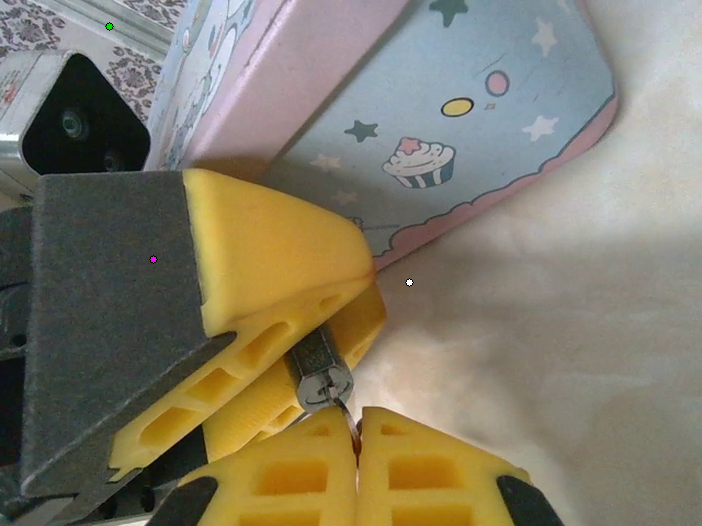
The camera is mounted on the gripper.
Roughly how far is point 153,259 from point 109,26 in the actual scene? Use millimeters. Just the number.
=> 729
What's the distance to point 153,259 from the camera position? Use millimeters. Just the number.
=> 81
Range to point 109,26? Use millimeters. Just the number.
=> 631
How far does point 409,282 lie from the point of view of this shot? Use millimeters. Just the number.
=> 142
